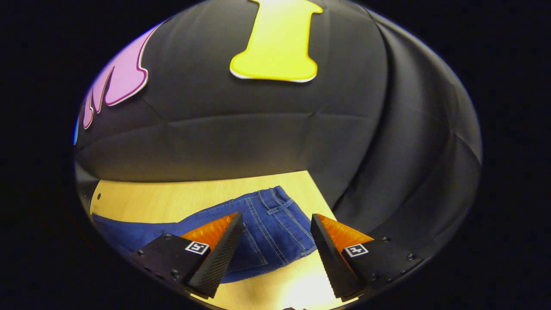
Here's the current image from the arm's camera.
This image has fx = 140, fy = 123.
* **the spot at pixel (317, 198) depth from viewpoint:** 340mm
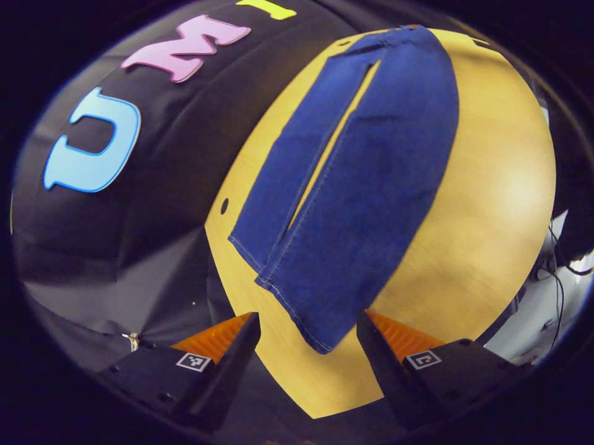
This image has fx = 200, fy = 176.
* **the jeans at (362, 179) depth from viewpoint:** 216mm
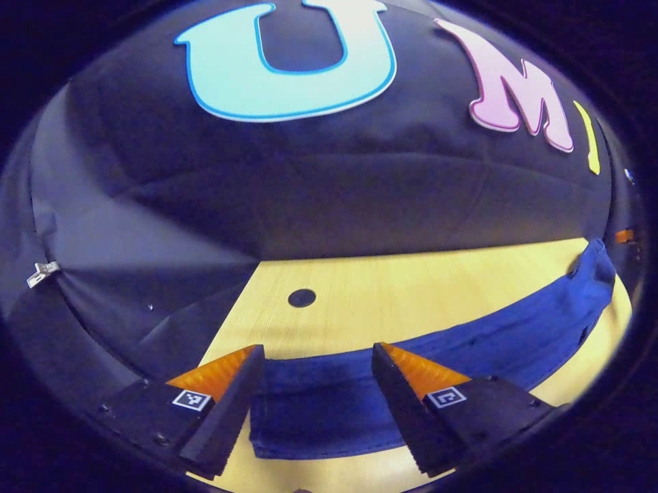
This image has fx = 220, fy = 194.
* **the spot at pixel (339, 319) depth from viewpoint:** 358mm
